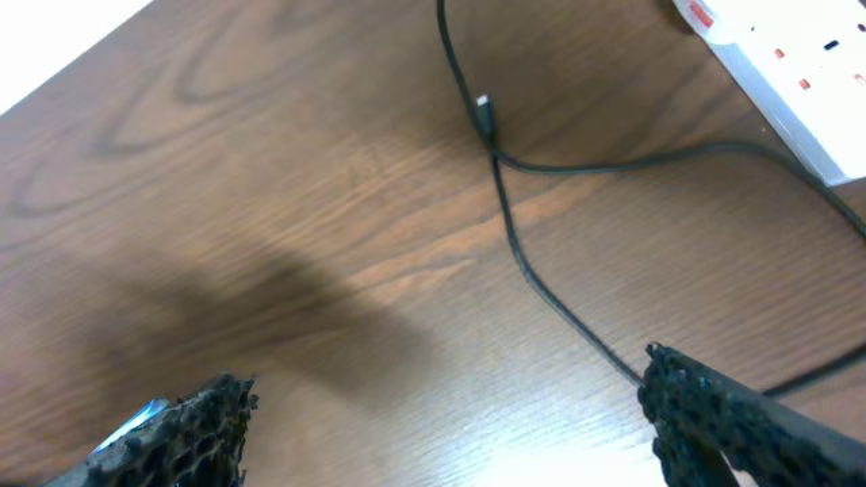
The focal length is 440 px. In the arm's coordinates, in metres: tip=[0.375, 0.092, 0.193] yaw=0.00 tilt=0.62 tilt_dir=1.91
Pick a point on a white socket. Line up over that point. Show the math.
White socket: pixel (800, 61)
Going straight down, the gripper lands at: (501, 338)
Error right in the picture ≈ 0.171 m
Error up in the picture ≈ 0.157 m
Picture right, in the arm's axes = (cos(yaw), sin(yaw)) = (cos(0.00), sin(0.00)) = (1.000, 0.000)
Picture up, in the arm's axes = (-sin(yaw), cos(yaw)) = (0.000, 1.000)
Move = error right × picture right + error up × picture up = 0.171 × (1.000, 0.000) + 0.157 × (0.000, 1.000) = (0.171, 0.157) m
Target = tip + move = (0.375, 0.092) + (0.171, 0.157) = (0.546, 0.249) m
Length of the move = √(0.171² + 0.157²) = 0.232 m
Lined up before moving (within 0.02 m)? 0.232 ≥ 0.02, so no
